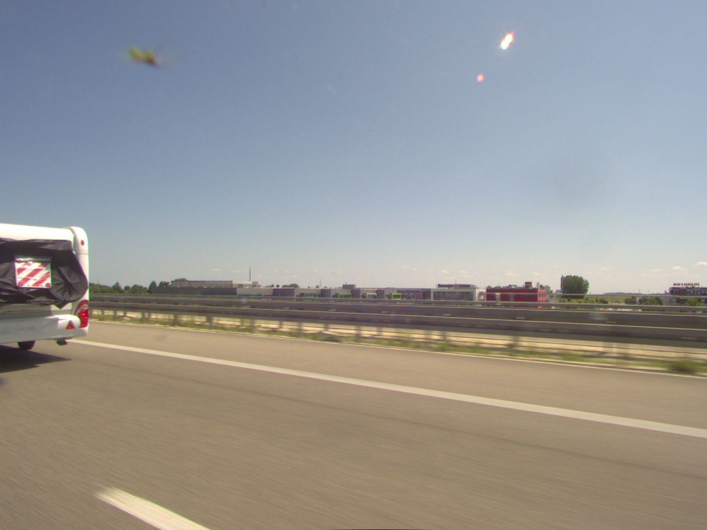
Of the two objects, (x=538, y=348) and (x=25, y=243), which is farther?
(x=538, y=348)

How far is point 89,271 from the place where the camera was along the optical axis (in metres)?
7.43

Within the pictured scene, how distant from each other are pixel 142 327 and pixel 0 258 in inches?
346

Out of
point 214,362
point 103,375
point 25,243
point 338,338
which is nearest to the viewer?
point 25,243

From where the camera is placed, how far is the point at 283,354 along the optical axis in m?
9.01

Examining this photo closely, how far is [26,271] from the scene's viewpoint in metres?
6.69

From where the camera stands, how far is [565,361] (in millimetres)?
9120

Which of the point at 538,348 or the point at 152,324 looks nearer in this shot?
the point at 538,348

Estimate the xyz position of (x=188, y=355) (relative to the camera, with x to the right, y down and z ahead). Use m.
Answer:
(-3.35, 1.79, 9.04)

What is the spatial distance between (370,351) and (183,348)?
426 cm

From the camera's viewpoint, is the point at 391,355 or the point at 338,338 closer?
the point at 391,355

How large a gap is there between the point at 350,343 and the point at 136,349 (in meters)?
4.89

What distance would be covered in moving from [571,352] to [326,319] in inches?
233

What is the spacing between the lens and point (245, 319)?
1449 centimetres

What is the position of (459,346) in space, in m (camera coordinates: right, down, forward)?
(2.53, 1.87, 10.14)

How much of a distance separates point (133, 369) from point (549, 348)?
894 cm

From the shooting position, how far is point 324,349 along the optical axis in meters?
9.72

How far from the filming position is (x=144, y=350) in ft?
32.2

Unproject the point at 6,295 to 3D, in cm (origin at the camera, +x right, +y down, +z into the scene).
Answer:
(-491, 42, 644)

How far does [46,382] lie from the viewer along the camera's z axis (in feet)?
22.0

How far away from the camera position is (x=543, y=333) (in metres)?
8.31

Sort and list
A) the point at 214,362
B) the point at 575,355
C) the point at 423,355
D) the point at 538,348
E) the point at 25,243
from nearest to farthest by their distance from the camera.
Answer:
the point at 25,243
the point at 214,362
the point at 423,355
the point at 575,355
the point at 538,348

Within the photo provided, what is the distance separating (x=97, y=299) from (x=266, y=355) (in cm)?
311
